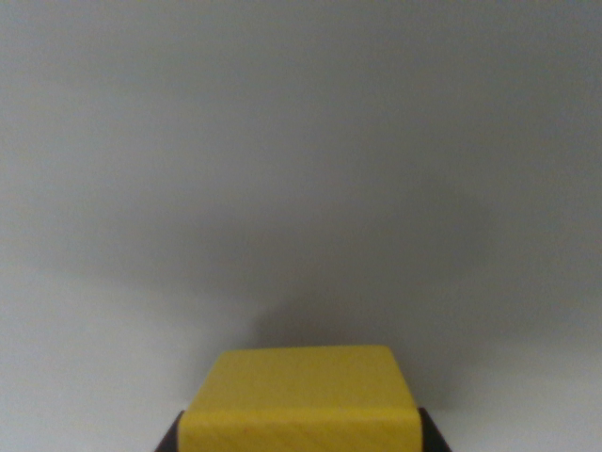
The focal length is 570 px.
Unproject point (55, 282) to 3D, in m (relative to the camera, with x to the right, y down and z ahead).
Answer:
(-0.067, 0.013, 0.154)

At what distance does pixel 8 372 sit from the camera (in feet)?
0.516

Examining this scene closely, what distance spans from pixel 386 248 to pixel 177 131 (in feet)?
0.203

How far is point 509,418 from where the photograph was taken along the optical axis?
0.153 meters

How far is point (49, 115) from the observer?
0.490 ft

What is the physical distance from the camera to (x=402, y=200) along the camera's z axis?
148mm

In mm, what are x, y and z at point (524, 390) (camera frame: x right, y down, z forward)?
(58, 42, 152)

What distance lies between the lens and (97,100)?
0.487ft

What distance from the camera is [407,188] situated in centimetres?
14.8

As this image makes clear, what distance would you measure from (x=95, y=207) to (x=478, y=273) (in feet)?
0.333

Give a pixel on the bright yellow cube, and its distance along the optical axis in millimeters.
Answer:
(301, 395), 112 millimeters

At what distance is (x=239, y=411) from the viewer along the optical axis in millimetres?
106

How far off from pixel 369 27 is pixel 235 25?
0.033 m

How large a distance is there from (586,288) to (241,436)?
97mm

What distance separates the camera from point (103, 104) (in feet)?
0.487
